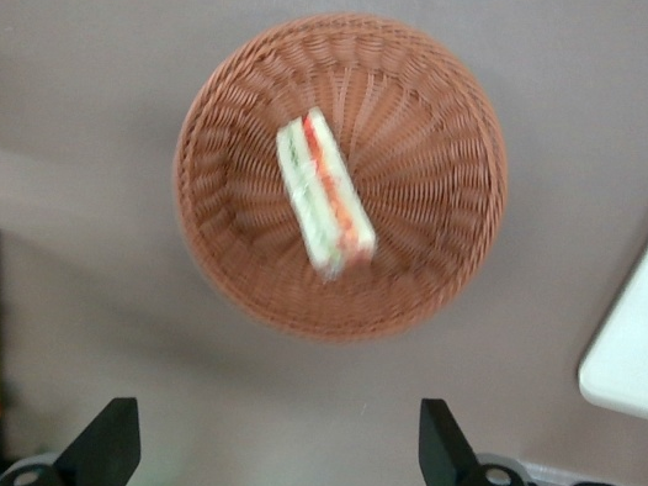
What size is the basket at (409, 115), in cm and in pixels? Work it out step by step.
True size: about 29.0 cm
Edge pixels: (177, 203), (503, 151)
Size in the image = sqrt((503 - 177)^2 + (203 - 151)^2) = 330 px
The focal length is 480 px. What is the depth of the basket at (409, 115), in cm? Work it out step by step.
Depth = focal length * true size / size in the image = 480 * 29.0 / 330 = 42.2 cm
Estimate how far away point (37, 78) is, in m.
0.46
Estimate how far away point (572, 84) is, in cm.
42.9
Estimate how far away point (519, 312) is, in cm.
51.5
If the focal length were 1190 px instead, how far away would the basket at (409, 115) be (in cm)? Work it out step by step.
Depth = focal length * true size / size in the image = 1190 * 29.0 / 330 = 104.6 cm
